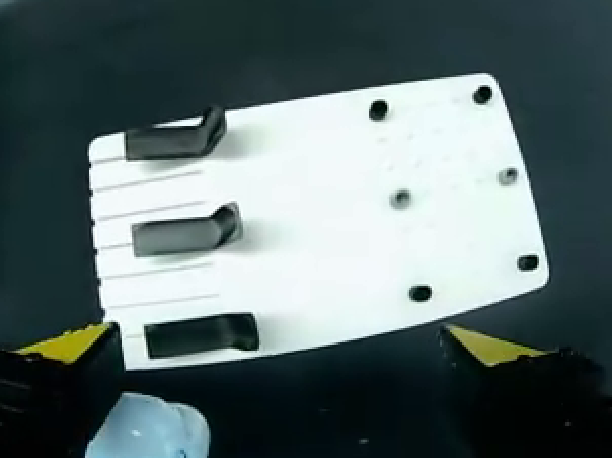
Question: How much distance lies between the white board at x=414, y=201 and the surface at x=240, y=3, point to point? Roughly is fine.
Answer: approx. 198 millimetres

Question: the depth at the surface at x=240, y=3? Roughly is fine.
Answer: approx. 293 millimetres

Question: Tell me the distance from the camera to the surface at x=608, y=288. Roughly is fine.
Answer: approx. 271 millimetres

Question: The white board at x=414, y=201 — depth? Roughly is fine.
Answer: approx. 268 millimetres

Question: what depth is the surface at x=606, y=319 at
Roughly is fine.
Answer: approx. 268 millimetres

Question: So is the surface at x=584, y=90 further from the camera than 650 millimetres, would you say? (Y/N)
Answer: N

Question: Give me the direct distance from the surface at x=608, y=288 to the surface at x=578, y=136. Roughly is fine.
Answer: approx. 122 millimetres

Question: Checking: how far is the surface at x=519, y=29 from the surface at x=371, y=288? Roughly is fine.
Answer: approx. 246 millimetres

